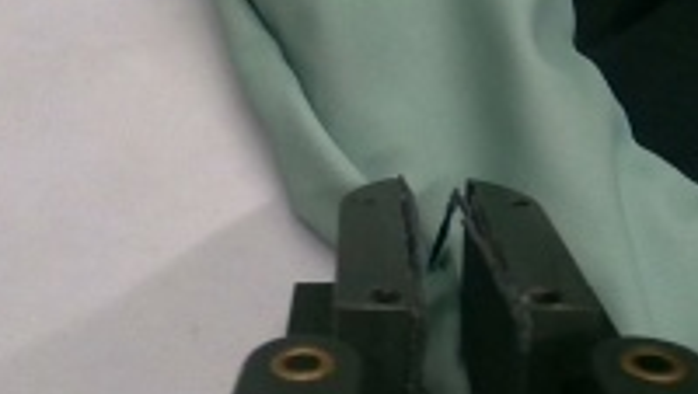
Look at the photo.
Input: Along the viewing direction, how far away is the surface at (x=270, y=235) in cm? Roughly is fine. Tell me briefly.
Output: I'd estimate 11cm.
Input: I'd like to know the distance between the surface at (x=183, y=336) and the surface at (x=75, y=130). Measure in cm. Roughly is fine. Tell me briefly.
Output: Just about 4cm.
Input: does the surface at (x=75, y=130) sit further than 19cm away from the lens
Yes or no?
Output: no
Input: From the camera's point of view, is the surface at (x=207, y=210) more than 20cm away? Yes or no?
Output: no
